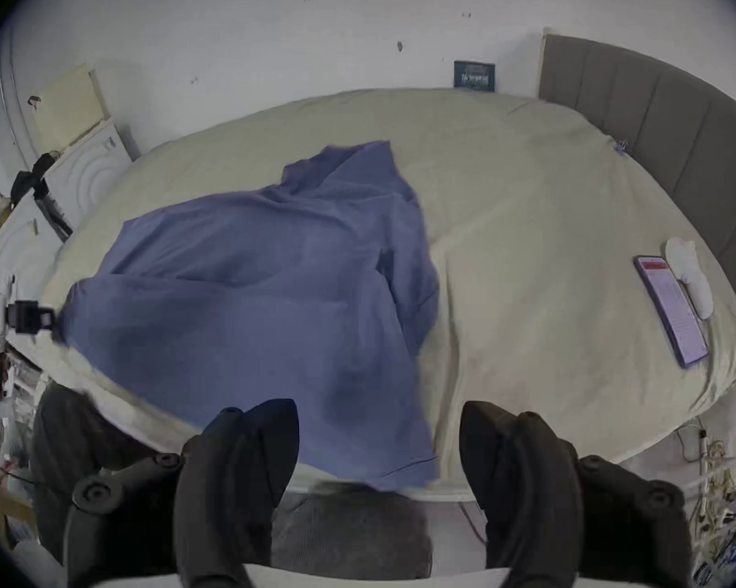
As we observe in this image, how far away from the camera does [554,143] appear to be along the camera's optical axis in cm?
37.0

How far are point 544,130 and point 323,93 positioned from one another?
90.0 centimetres

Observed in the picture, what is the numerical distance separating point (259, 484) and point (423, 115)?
2.271ft

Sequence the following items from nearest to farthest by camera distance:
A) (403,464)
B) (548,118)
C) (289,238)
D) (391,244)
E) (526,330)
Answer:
(403,464), (526,330), (391,244), (289,238), (548,118)

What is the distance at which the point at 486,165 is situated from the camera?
345 mm

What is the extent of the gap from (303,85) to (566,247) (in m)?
1.162

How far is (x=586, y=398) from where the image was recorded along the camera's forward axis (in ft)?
0.520

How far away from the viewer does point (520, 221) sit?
0.272 m

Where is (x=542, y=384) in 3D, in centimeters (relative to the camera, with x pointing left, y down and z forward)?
(-14.3, 7.6, 17.5)

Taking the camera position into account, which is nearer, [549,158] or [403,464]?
[403,464]

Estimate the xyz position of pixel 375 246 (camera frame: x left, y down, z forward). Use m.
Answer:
(-0.008, -0.049, 0.264)

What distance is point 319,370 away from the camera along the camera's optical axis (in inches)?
8.22

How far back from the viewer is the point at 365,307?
9.20 inches

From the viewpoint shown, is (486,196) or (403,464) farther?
(486,196)

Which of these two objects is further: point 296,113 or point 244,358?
point 296,113

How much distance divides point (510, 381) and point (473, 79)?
117.6 cm

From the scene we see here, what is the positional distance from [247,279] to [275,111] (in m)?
0.896

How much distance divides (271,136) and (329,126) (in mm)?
158

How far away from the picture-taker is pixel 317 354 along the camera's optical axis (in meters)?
0.218

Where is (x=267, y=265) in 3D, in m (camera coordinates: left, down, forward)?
(0.113, -0.031, 0.277)

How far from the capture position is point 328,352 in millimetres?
218

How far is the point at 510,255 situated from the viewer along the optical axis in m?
0.248

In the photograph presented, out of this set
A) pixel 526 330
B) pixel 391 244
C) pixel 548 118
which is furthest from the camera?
pixel 548 118
